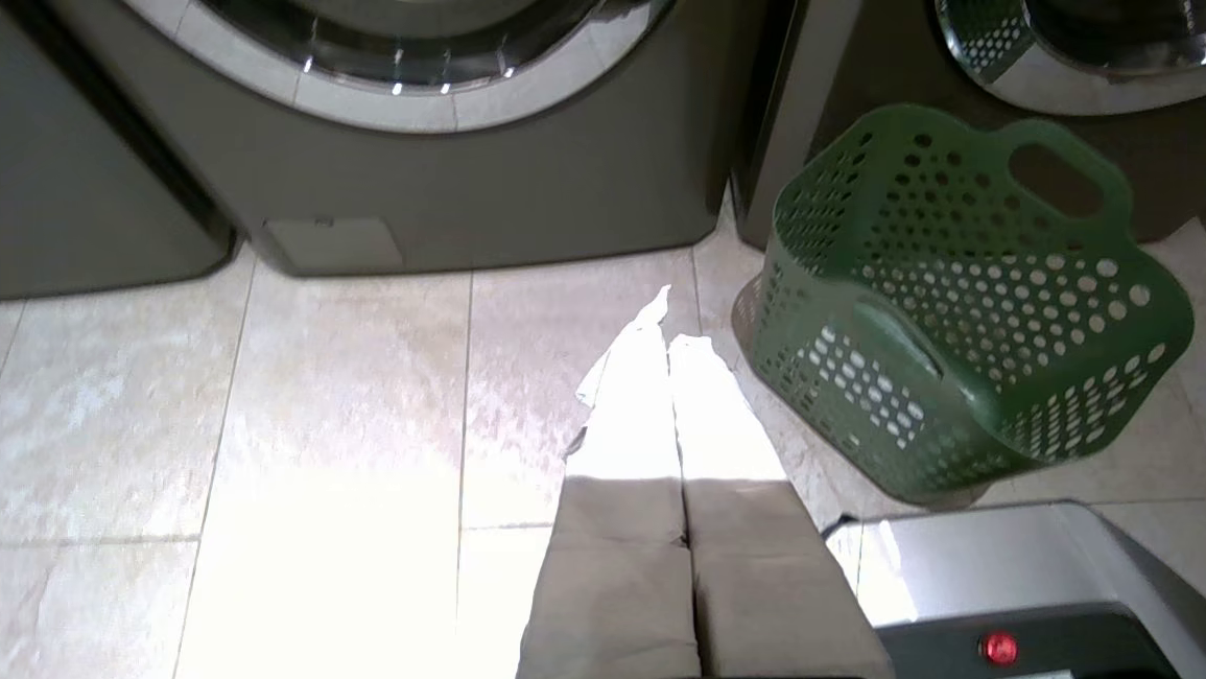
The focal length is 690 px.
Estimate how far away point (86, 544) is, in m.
0.888
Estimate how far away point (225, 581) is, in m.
0.866
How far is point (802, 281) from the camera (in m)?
0.674
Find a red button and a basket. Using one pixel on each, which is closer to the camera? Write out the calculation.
Red button: at (998, 649), depth ≈ 56.1 cm
Basket: at (963, 304), depth ≈ 87.7 cm
Comparison: 56.1 < 87.7
Closer: red button
